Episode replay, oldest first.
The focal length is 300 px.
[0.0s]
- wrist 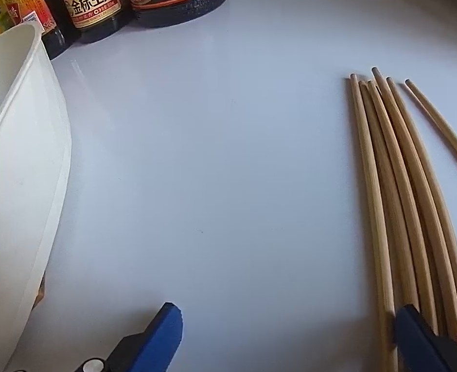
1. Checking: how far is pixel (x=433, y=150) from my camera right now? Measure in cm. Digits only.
14
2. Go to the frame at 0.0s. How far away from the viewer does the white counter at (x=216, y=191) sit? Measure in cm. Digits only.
15
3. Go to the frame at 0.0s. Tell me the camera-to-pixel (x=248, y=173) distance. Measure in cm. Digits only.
15
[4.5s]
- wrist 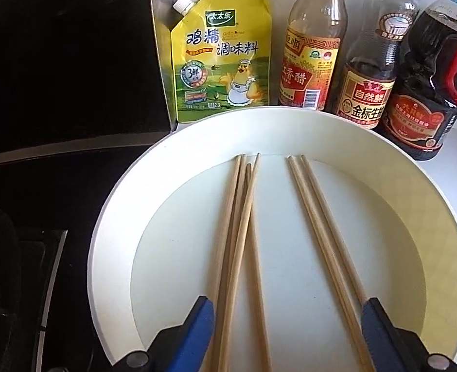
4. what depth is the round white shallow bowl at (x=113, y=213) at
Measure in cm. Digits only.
22
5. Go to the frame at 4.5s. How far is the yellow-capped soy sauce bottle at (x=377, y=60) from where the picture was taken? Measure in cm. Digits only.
28
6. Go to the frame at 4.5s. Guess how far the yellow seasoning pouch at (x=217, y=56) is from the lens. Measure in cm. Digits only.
35
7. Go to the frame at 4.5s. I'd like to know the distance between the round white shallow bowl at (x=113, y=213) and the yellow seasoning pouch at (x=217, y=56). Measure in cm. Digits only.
23
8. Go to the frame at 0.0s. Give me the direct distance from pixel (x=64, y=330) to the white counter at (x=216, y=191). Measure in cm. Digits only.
11
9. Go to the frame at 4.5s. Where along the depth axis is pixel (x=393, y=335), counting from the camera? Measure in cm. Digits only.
7
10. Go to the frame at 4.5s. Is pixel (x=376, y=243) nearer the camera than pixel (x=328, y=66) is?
Yep.
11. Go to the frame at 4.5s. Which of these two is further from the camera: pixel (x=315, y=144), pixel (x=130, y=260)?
pixel (x=315, y=144)
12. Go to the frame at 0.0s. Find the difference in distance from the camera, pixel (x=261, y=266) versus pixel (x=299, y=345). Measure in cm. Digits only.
2
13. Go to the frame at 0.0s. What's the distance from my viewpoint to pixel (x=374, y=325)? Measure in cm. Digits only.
10
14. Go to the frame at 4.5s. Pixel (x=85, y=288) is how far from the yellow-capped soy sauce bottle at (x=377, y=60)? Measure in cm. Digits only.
39
